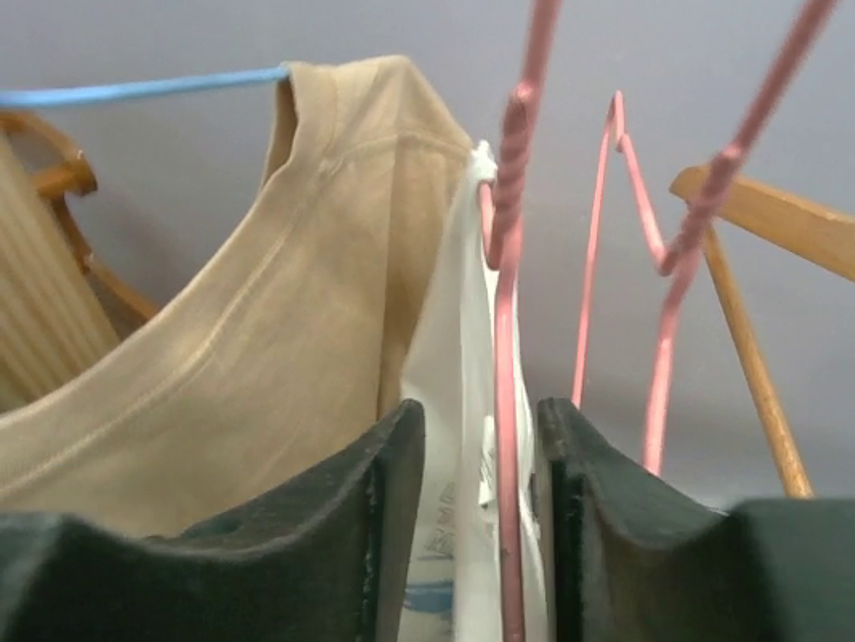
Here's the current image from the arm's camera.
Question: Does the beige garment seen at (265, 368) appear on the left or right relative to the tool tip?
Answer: left

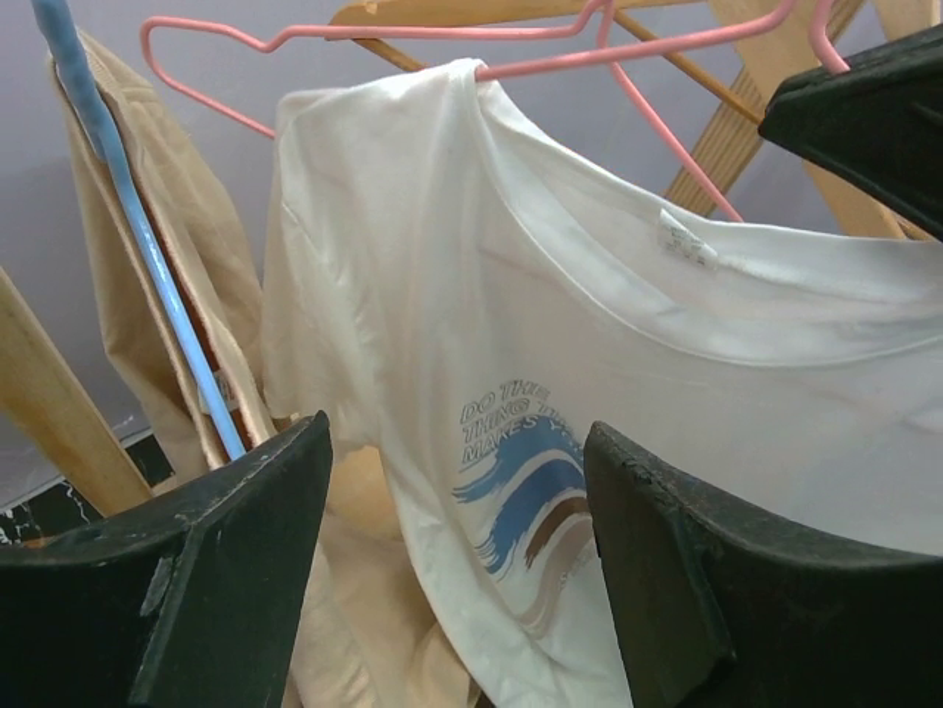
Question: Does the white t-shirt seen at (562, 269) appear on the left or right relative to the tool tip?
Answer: right

